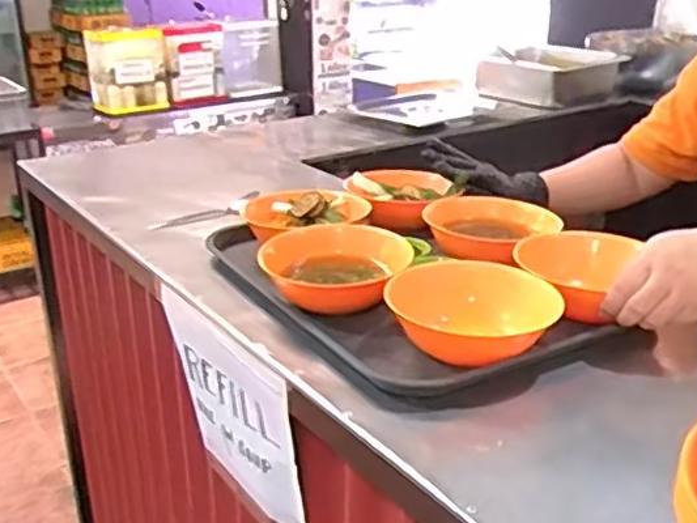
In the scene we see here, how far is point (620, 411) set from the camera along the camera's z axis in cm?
62.4

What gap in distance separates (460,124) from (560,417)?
1099 millimetres

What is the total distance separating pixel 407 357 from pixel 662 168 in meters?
0.62

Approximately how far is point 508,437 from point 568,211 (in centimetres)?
60.1

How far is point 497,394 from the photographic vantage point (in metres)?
0.65

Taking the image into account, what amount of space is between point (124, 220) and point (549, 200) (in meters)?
0.60

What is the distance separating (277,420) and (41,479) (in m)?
1.71

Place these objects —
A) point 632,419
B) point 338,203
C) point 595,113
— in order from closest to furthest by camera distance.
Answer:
point 632,419 → point 338,203 → point 595,113

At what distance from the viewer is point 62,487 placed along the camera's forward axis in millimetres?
2120

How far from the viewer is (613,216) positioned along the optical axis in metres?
1.15

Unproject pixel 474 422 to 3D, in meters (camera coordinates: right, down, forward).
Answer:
(0.099, 0.127, 0.613)

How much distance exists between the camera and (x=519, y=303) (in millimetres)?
724

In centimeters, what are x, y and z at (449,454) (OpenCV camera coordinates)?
(7.4, 14.2, 57.2)

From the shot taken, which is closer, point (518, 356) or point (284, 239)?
point (518, 356)

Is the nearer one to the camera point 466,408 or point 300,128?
point 466,408

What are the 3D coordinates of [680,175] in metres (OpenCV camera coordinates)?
(0.481, -0.124, 1.130)

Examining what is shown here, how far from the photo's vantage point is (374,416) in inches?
24.62

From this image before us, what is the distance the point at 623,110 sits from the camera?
1.81 metres

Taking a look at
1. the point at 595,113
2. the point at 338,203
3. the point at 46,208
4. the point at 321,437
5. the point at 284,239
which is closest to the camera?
the point at 321,437

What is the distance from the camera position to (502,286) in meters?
0.73

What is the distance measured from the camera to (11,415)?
8.099 ft

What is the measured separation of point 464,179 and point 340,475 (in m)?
0.47

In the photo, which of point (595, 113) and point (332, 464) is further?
point (595, 113)
